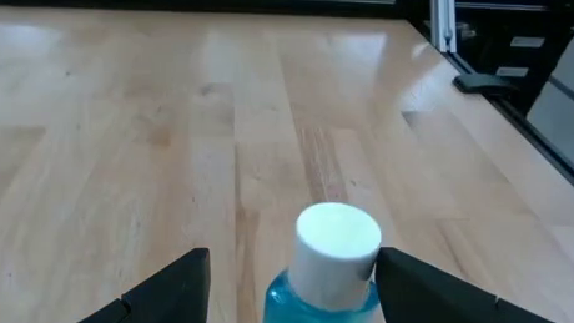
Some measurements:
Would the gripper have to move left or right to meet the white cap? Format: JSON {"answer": "right"}
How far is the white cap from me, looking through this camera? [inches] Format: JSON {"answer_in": 4.2}
